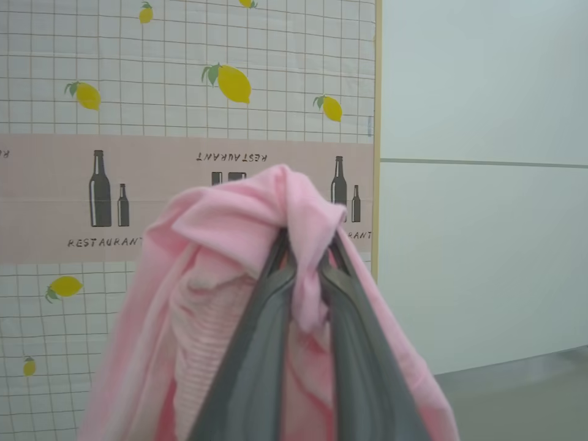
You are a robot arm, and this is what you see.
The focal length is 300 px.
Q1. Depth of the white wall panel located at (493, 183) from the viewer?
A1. 1.052 meters

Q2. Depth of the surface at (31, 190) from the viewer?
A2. 0.665 meters

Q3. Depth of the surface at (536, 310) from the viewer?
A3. 1.150 meters

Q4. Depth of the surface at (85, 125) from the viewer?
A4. 0.671 meters

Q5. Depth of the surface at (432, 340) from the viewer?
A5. 1.072 meters

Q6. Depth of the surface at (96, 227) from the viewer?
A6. 0.701 meters

